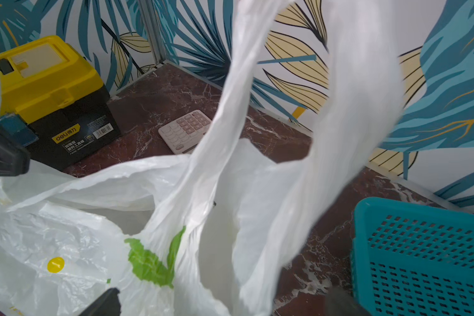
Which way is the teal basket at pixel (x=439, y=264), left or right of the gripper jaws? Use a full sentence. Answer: To center on the teal basket, the arm must translate right.
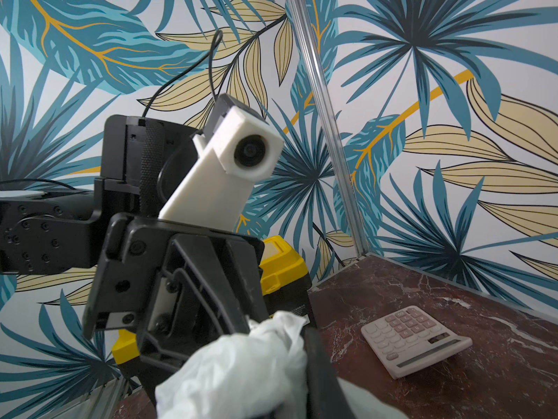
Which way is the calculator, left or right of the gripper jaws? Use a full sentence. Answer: To center on the calculator, the arm must translate right.
